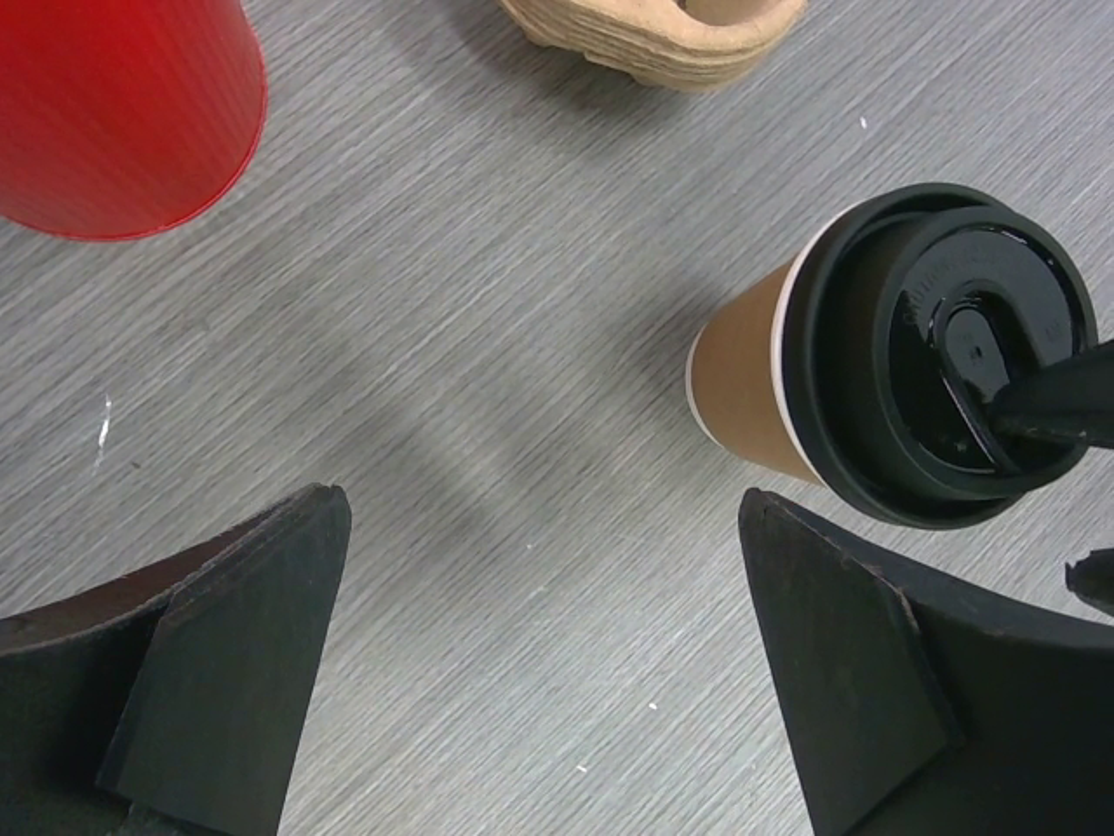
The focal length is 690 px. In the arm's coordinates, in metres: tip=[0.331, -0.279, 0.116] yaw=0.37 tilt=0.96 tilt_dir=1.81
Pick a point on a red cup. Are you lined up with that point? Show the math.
Red cup: pixel (133, 100)
Spot straight below the gripper: (493, 490)
Gap right in the image: about -0.096 m
Gap up in the image: about 0.095 m
Image right, in the arm's axes = (cos(yaw), sin(yaw)) = (cos(0.37), sin(0.37)) = (0.932, 0.362)
Image up, in the arm's axes = (-sin(yaw), cos(yaw)) = (-0.362, 0.932)
Move = gap right * image right + gap up * image up = -0.096 * (0.932, 0.362) + 0.095 * (-0.362, 0.932) = (-0.124, 0.054) m
New position = tip + move = (0.331, -0.279) + (-0.124, 0.054) = (0.207, -0.225) m
Length of the move = sqrt((-0.124)^2 + 0.054^2) = 0.135 m
Lined up (within 0.02 m)? 0.135 >= 0.02, so no
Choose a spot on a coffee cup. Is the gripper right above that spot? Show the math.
Coffee cup: pixel (853, 373)
Spot straight below the gripper: (493, 490)
Gap right in the image: about 0.073 m
Gap up in the image: about 0.030 m
Image right, in the arm's axes = (cos(yaw), sin(yaw)) = (cos(0.37), sin(0.37)) = (0.932, 0.362)
Image up, in the arm's axes = (-sin(yaw), cos(yaw)) = (-0.362, 0.932)
Move = gap right * image right + gap up * image up = 0.073 * (0.932, 0.362) + 0.030 * (-0.362, 0.932) = (0.057, 0.054) m
New position = tip + move = (0.331, -0.279) + (0.057, 0.054) = (0.388, -0.225) m
Length of the move = sqrt(0.057^2 + 0.054^2) = 0.079 m
Lined up (within 0.02 m)? 0.079 >= 0.02, so no
